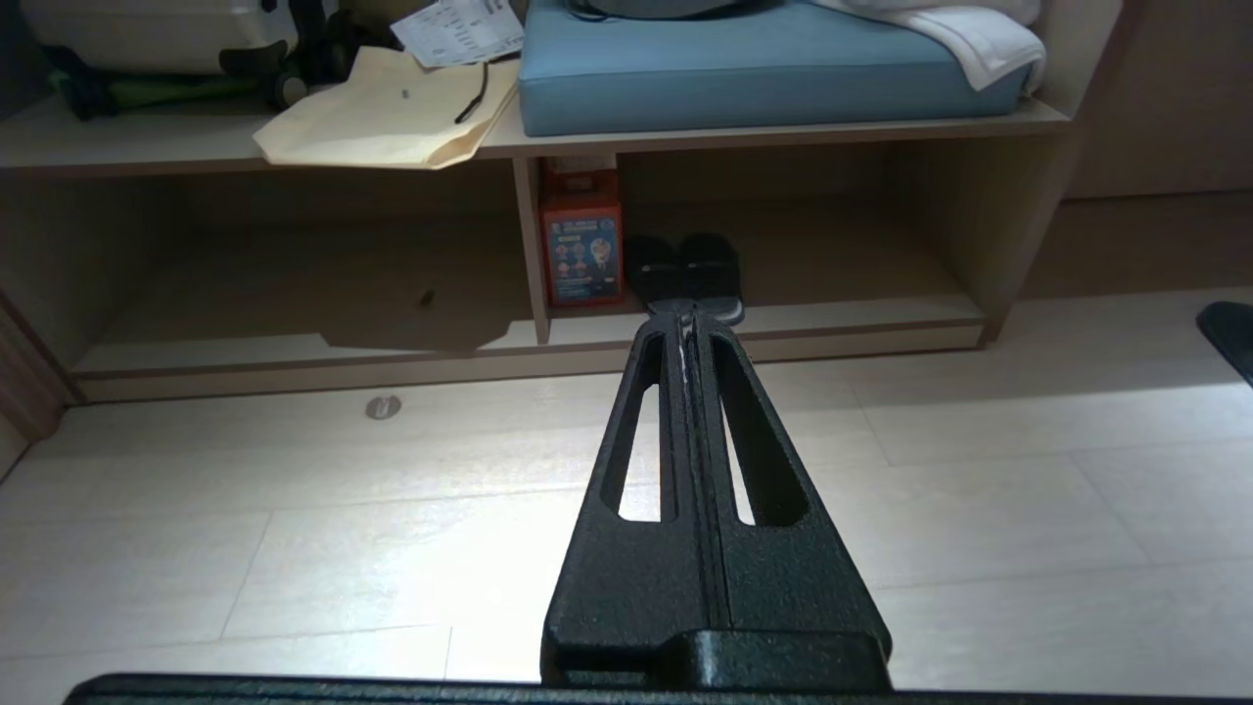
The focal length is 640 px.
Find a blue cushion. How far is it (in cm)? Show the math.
Pixel: (785, 65)
Edge pixels: (521, 68), (959, 68)
Size in pixels = 959 - 521 = 438 px
Real size ~ 60.0 cm
Depth = focal length * real size / size in pixels = 640 * 60.0 / 438 = 87.7 cm
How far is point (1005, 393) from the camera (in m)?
1.09
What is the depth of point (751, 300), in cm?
118.6
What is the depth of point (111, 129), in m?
0.93
